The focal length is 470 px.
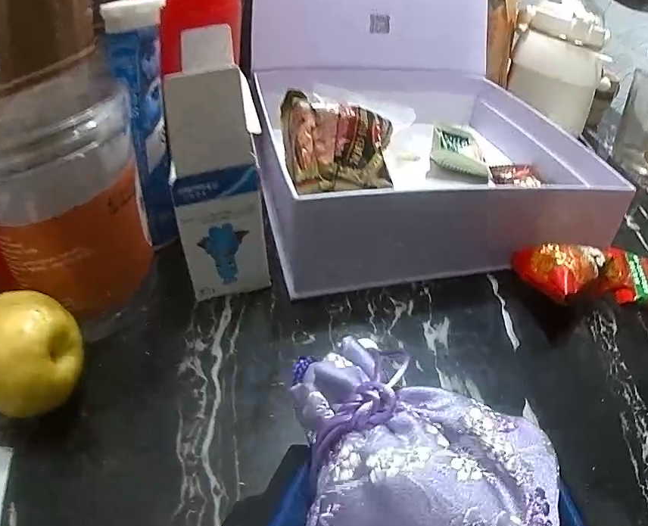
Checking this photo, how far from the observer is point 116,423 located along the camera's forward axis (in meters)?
0.18

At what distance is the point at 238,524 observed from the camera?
0.264 ft

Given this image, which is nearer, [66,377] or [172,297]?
[66,377]

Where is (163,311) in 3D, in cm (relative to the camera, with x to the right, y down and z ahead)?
(-8.6, 2.3, 23.5)

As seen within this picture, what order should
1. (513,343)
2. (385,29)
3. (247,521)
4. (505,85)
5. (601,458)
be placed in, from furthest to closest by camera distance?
1. (505,85)
2. (385,29)
3. (513,343)
4. (601,458)
5. (247,521)

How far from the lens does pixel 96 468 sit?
0.538 ft

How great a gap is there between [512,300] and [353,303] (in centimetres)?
9.1

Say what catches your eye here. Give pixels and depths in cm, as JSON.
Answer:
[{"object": "open lilac box", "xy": [449, 217], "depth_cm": 23.4}, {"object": "yellow apple", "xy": [25, 353], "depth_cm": 15.8}, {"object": "small white carton", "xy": [218, 202], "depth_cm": 21.0}, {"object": "lilac brocade drawstring pouch", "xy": [434, 520], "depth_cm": 7.4}, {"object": "black marble table", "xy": [184, 399], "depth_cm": 19.3}]

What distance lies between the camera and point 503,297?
24.8 cm

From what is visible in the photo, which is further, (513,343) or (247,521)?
(513,343)

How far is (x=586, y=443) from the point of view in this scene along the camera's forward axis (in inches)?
6.80

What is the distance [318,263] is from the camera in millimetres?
233

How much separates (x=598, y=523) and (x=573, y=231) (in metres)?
0.23

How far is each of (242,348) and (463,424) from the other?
145mm

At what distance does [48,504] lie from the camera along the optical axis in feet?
0.49

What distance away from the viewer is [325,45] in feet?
1.25

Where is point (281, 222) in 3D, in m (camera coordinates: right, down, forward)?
(-0.023, -0.022, 0.248)

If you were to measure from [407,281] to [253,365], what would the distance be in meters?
0.10
